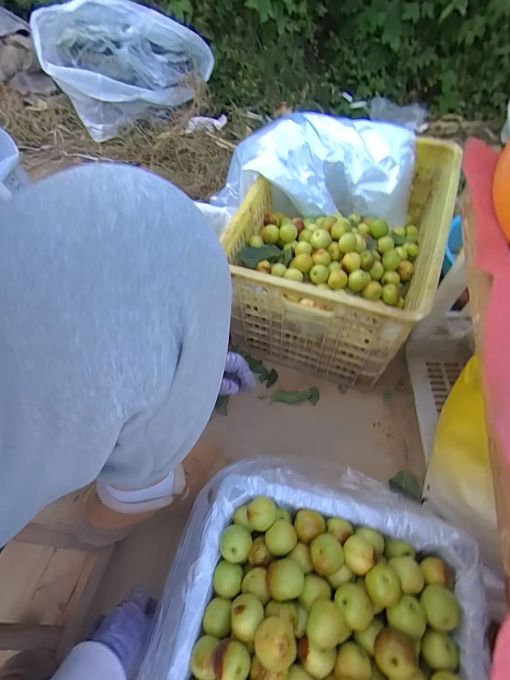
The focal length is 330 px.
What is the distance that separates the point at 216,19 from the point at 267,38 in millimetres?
210

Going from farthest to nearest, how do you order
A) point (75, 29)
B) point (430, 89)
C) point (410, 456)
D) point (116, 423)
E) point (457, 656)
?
point (430, 89) > point (75, 29) > point (410, 456) > point (457, 656) > point (116, 423)

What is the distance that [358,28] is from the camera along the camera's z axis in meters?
1.541

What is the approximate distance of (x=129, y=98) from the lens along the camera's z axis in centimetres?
122.6

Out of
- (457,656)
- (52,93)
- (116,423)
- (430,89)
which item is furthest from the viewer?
(430,89)

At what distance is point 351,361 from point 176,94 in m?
1.243

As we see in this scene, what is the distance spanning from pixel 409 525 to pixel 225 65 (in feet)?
5.745

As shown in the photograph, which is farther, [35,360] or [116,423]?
[116,423]

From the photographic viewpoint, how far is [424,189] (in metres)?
0.792

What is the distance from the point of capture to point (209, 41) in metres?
1.391

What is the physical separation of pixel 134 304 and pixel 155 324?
0.015 metres

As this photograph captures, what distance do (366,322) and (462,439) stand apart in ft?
0.749

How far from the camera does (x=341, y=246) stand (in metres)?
0.633

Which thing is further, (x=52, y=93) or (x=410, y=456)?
(x=52, y=93)

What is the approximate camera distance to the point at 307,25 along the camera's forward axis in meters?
1.523

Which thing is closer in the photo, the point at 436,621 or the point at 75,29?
the point at 436,621

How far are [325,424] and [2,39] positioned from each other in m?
1.871

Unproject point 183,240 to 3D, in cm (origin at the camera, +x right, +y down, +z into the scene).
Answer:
(-4.1, -5.6, 19.4)

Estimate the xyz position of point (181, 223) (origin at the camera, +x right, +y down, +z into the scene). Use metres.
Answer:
(-0.042, -0.065, 0.194)

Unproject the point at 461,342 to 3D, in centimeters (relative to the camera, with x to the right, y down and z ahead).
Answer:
(42.9, 0.9, 69.2)

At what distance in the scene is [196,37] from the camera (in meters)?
1.281

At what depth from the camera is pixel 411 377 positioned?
2.317 ft

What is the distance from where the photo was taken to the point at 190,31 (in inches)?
49.44
